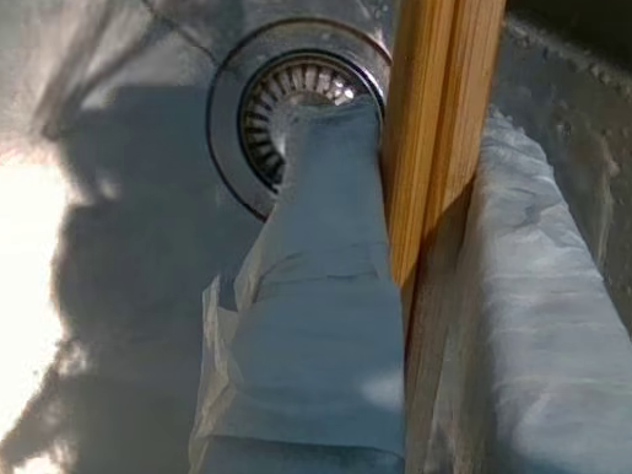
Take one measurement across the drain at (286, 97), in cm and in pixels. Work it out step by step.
Actual size ≈ 11.4 cm
Edges: (216, 164), (356, 31)
Size in the image = √((356 − 216)² + (164 − 31)²) = 193 px
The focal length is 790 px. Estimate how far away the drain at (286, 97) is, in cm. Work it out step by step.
Distance from the camera = focal length × actual size / size in the image = 790 × 11.4 / 193 = 46.7 cm
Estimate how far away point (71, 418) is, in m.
0.382
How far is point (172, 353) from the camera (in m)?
0.402
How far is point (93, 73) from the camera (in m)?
0.411
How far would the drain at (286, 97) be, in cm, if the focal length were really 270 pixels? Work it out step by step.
Distance from the camera = focal length × actual size / size in the image = 270 × 11.4 / 193 = 15.9 cm
